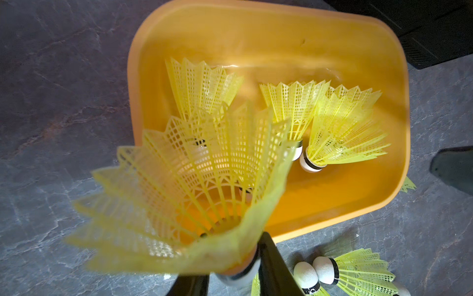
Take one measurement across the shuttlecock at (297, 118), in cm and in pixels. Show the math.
Real size ≈ 7.0 cm
Edges: (294, 82), (300, 154)
Apparent size = √((300 - 294)² + (154 - 82)²) = 72 px
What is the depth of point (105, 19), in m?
0.146
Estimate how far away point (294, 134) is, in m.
0.170
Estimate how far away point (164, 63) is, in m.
0.125
